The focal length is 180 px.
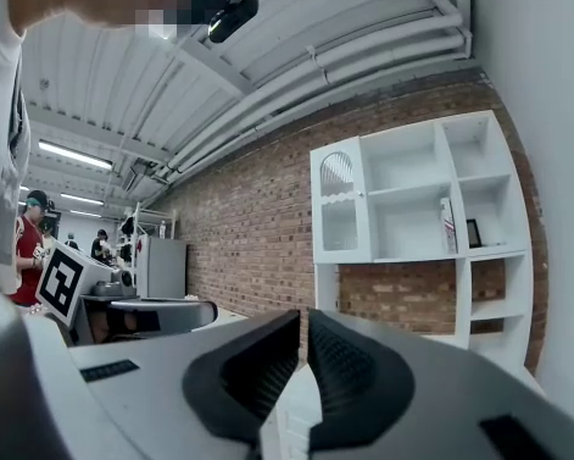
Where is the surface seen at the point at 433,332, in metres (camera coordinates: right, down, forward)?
(0.799, 0.589, 0.787)

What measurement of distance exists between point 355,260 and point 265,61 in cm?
174.7

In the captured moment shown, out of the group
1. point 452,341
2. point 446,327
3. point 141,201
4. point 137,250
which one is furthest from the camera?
point 141,201

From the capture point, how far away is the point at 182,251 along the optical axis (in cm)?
232.4

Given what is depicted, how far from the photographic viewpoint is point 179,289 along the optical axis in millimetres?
2243

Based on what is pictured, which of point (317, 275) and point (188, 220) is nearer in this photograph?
point (317, 275)

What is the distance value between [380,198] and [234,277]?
1.498 metres

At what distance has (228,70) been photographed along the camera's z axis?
1.277 metres

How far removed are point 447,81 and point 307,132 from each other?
1.182 metres

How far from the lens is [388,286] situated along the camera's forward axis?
0.981 meters

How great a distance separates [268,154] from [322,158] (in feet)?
2.904

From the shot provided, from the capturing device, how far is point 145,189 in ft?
10.903

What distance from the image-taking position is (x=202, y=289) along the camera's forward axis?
212.1 centimetres

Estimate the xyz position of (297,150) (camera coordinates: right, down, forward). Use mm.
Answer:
(87, -678, 1502)

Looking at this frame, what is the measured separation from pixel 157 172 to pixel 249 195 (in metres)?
1.974

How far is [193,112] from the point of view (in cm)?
185.3

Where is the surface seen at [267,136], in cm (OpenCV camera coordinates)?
(-21.2, -95.8, 176.8)

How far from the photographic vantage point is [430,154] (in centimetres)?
83.2

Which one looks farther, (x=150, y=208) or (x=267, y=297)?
(x=150, y=208)

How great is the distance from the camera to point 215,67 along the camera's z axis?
1.176m

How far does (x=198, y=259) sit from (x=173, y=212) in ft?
3.762

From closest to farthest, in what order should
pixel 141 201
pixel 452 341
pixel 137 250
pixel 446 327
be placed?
1. pixel 452 341
2. pixel 446 327
3. pixel 137 250
4. pixel 141 201
